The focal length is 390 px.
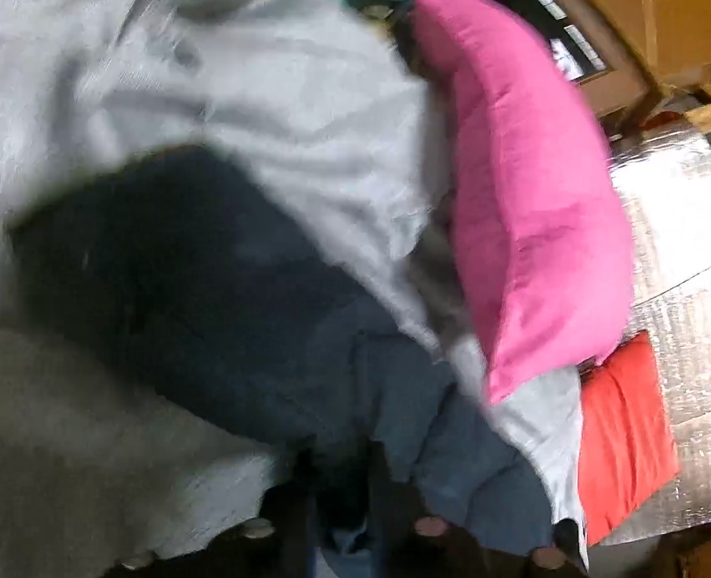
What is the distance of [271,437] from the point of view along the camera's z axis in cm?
11.4

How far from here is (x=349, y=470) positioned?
0.111 meters

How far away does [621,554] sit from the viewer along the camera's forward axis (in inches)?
29.43

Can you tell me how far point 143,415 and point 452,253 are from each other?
28.5cm

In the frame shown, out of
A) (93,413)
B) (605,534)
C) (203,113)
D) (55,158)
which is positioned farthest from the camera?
(605,534)

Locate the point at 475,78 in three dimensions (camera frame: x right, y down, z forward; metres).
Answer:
(0.093, -0.167, 0.260)

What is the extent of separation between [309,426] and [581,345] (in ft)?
0.828

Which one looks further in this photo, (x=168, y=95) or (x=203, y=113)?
(x=203, y=113)

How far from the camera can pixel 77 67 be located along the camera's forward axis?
4.72 inches

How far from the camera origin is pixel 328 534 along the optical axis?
0.331 feet

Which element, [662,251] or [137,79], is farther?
[662,251]

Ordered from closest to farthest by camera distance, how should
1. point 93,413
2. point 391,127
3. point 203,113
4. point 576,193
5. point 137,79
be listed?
1. point 93,413
2. point 137,79
3. point 203,113
4. point 576,193
5. point 391,127

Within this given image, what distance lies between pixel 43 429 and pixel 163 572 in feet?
0.182

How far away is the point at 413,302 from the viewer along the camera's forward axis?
297 millimetres

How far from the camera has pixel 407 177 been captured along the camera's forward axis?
0.317 metres

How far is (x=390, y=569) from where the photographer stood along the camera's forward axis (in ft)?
0.205

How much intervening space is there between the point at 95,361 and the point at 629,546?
1302mm

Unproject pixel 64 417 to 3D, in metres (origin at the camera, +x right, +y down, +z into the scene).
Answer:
(-0.082, 0.033, 0.082)

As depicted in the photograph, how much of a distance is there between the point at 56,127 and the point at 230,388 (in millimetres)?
128

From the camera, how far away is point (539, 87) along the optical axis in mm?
253

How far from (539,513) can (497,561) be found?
0.117 metres

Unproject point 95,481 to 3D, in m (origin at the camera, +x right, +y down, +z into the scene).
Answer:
(-0.073, 0.051, 0.080)
